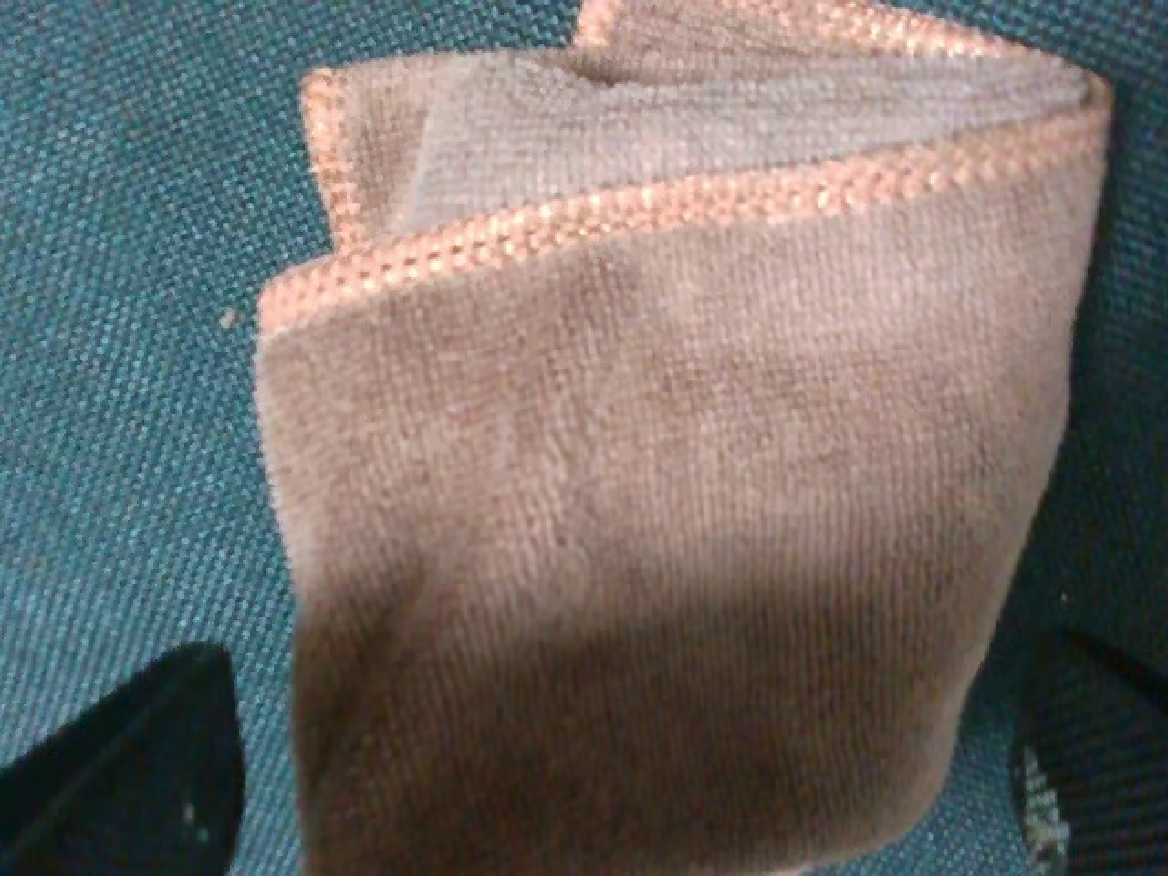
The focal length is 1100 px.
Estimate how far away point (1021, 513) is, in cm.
12.5
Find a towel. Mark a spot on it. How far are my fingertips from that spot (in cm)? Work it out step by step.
Where the fingertips would meet: at (626, 713), depth ≈ 12.4 cm
Towel: at (676, 511), depth ≈ 11.9 cm
Forward = object depth - fingertip depth = 11.9 - 12.4 = -0.5 cm
Right of the fingertips ≈ 0.5 cm
Down from the fingertips ≈ -2.3 cm
Straight-line distance = √(forward² + right² + down²) = √((-0.5)² + 0.5² + (-2.3)²) = 2.4 cm
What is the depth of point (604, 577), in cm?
11.9
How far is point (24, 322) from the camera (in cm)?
15.8
